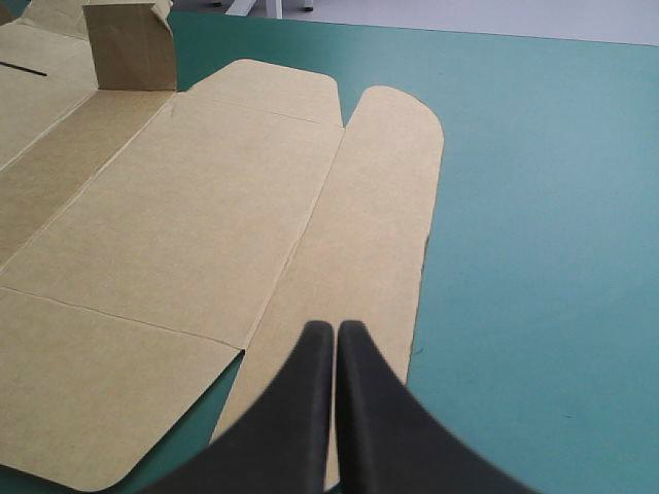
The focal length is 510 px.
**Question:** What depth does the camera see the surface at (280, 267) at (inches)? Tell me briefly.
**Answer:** The camera is separated from the surface at (280, 267) by 14.4in.

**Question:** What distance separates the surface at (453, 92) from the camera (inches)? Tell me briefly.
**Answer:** Along the camera's viewing axis, the surface at (453, 92) is 22.7in out.

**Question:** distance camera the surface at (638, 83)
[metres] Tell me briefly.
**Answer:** The surface at (638, 83) has a depth from the camera of 0.597m.

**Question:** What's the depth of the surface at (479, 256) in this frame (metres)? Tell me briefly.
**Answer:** Looking through the camera, the surface at (479, 256) is about 0.381m away.

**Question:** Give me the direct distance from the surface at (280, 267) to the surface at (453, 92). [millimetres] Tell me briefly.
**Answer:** The surface at (453, 92) lies at a distance from the surface at (280, 267) of about 327mm.

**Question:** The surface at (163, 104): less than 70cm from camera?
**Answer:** Yes.

